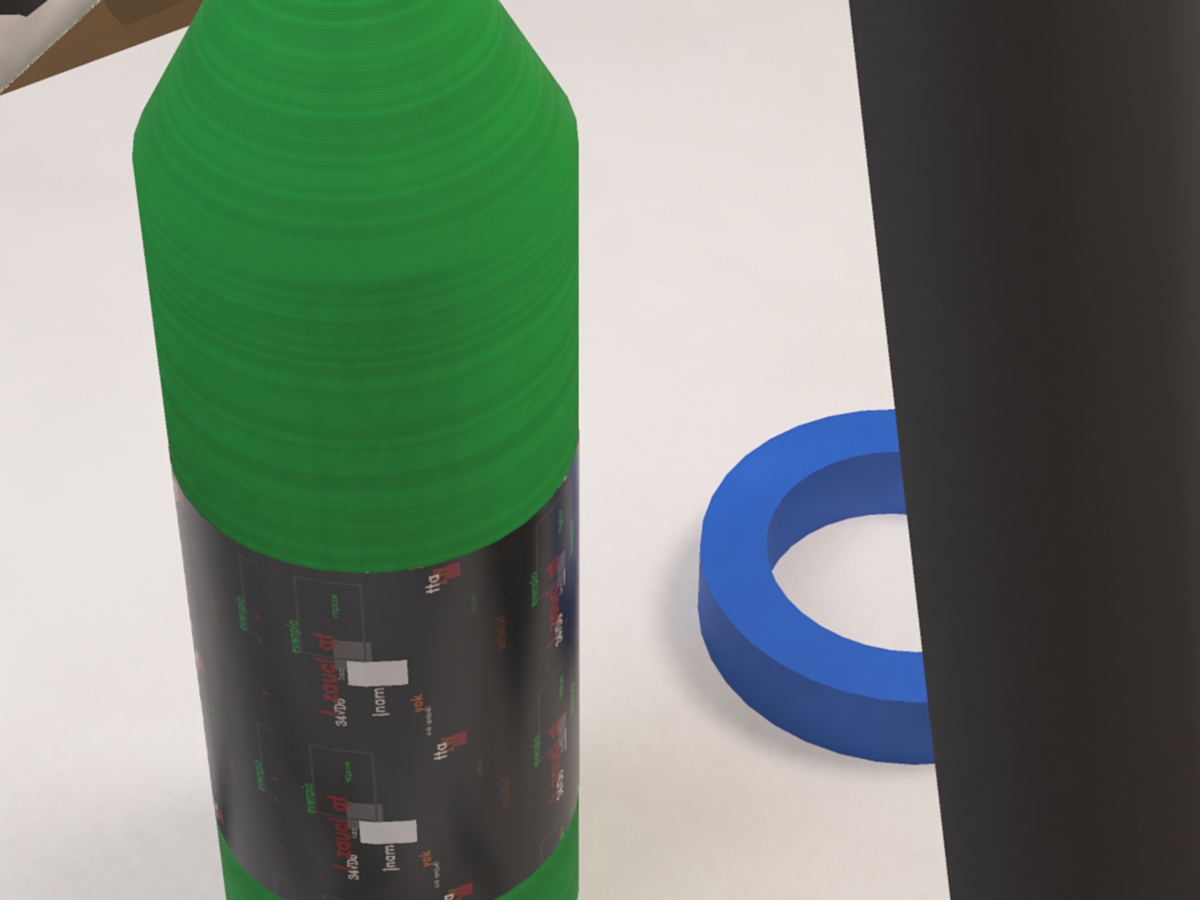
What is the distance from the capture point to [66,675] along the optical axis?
80.5cm

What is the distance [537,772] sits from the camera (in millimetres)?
683

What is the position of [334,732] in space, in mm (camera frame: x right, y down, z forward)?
(-57, 61, 649)

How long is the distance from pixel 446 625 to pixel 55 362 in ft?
0.996

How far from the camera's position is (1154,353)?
1.205ft

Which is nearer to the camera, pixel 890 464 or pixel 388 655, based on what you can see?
pixel 388 655

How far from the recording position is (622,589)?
2.720 ft

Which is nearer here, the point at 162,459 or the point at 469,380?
the point at 469,380

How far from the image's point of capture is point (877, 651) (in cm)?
77.9

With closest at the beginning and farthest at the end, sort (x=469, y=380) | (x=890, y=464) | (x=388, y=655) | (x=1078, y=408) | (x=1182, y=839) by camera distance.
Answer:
1. (x=1078, y=408)
2. (x=1182, y=839)
3. (x=469, y=380)
4. (x=388, y=655)
5. (x=890, y=464)

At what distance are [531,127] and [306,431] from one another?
0.244 feet

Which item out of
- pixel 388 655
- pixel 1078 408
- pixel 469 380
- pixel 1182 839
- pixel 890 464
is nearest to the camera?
pixel 1078 408

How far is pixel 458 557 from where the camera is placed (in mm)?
619

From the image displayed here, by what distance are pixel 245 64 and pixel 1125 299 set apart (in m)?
0.242

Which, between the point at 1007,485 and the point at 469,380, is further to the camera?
the point at 469,380

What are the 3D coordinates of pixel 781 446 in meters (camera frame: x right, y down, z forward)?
(0.050, -0.001, 0.836)

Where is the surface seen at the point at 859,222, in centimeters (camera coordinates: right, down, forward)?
(8.2, -7.2, 94.8)

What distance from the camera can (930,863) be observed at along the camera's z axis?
759 millimetres

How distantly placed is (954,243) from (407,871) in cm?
35.6

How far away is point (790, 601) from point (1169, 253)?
437 millimetres

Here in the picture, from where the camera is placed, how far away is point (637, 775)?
780mm

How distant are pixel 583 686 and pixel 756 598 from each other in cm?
5.2

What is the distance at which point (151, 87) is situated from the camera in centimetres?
99.9
